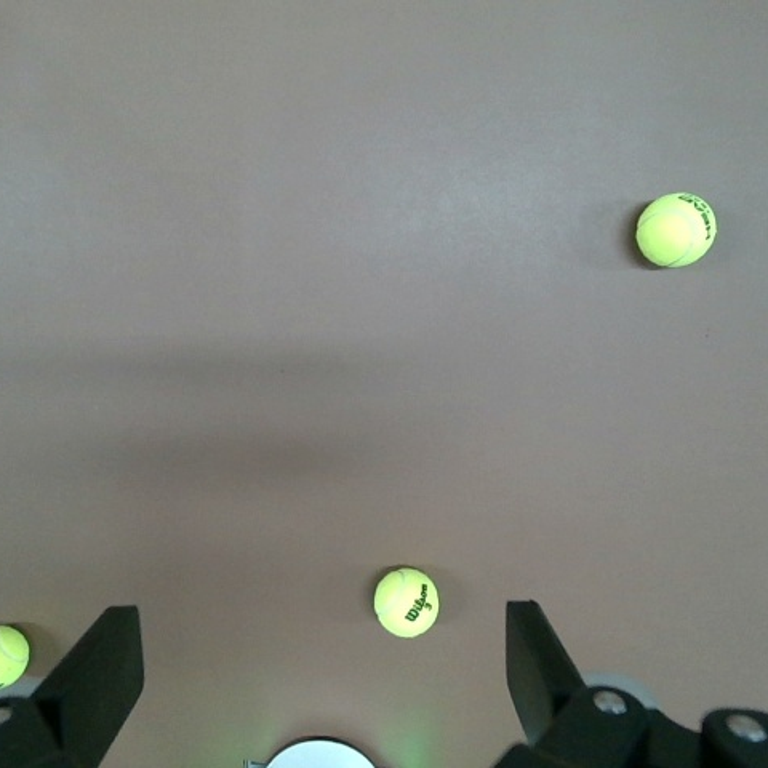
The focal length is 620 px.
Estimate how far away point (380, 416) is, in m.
0.650
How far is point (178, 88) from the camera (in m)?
0.594
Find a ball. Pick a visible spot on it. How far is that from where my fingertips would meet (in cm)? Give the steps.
Where the fingertips would meet: pixel (324, 612), depth ≈ 16.4 cm
Ball: pixel (676, 231), depth ≈ 55.1 cm
Ahead = object depth - fingertip depth = 55.1 - 16.4 = 38.7 cm
Right of the fingertips ≈ 28.9 cm
Down from the fingertips ≈ -19.9 cm
Straight-line distance = √(ahead² + right² + down²) = √(38.7² + 28.9² + (-19.9)²) = 52.2 cm
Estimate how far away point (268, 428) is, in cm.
65.6
